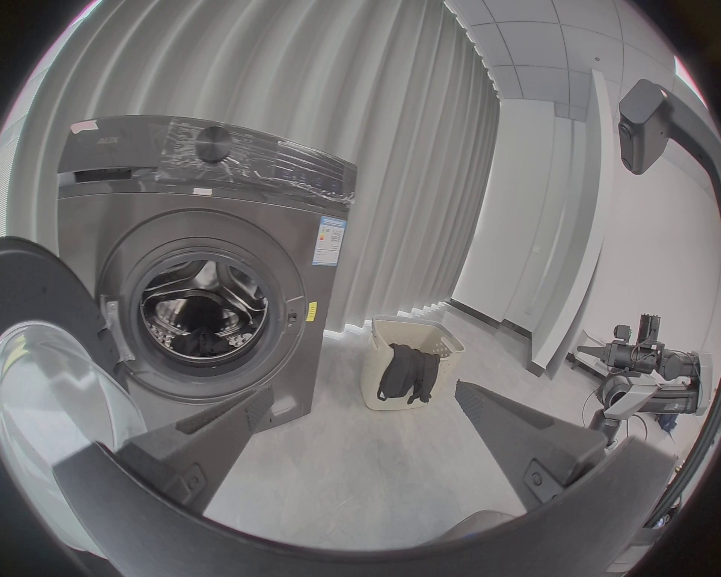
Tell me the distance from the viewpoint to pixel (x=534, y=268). About 1.83 metres.
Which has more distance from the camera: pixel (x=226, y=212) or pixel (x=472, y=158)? Pixel (x=472, y=158).
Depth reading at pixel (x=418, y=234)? About 1.39 metres.
